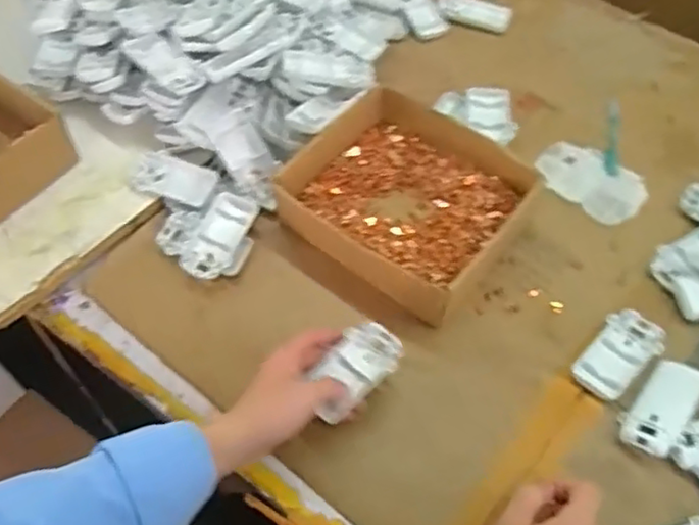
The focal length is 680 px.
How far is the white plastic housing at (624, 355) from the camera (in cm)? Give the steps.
Edge pixels: (647, 319), (591, 393)
True span: about 8.4 cm
Apparent span = sqrt((647 - 591)^2 + (393 - 319)^2) = 93 px
Depth = focal length * true span / apparent span = 680 * 8.4 / 93 = 61.4 cm
